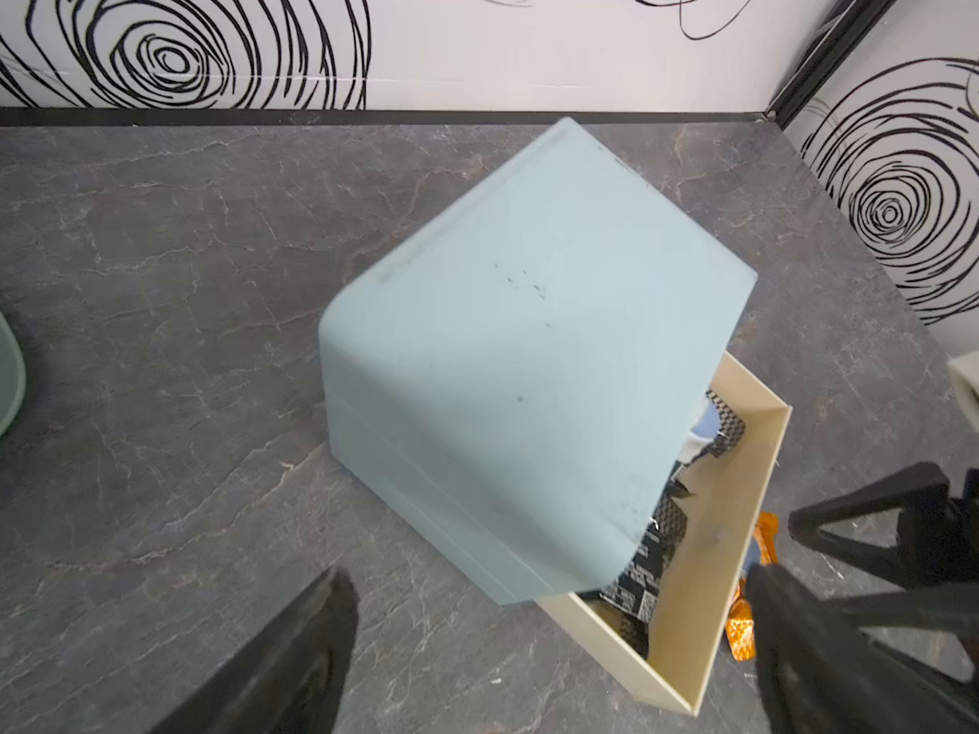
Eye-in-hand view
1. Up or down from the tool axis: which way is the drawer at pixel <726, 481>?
down
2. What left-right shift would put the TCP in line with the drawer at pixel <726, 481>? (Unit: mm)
right: 107 mm
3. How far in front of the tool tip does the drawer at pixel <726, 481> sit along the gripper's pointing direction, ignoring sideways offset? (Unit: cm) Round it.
approx. 15 cm
